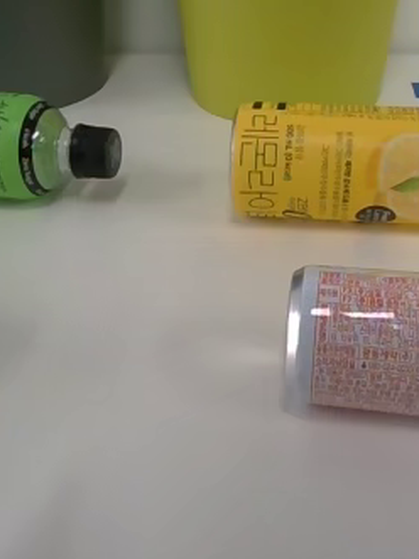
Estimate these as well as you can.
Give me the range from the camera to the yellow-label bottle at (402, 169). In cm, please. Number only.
33.3
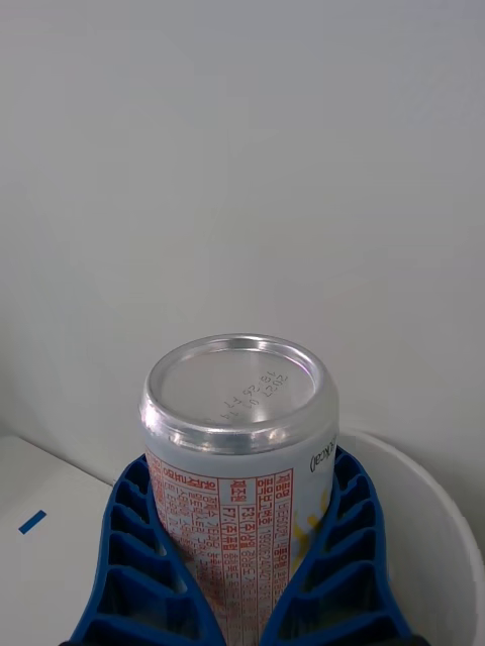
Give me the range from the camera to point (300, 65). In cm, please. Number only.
20.8
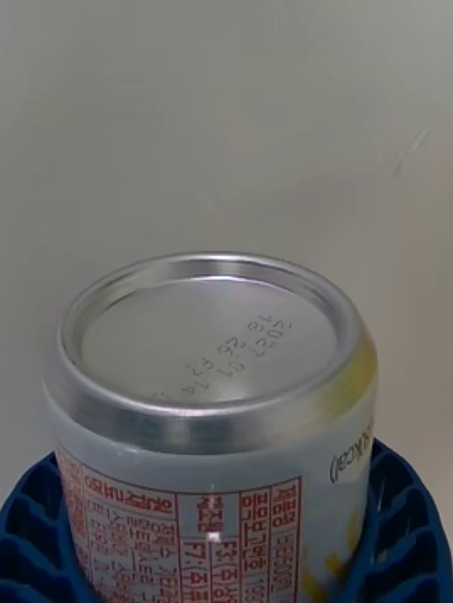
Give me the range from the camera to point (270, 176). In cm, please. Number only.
13.7
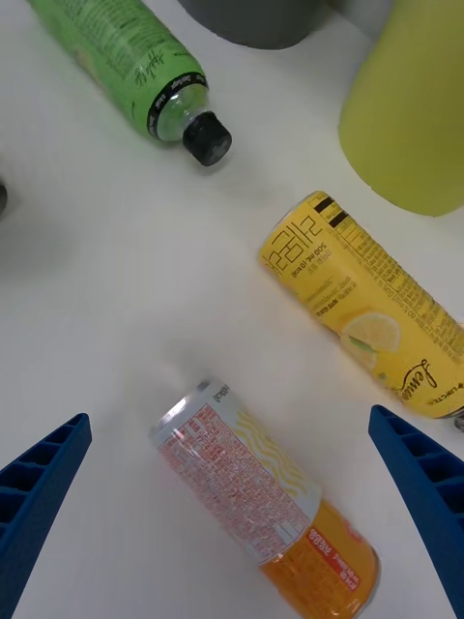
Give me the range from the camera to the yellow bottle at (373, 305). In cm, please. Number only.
23.3
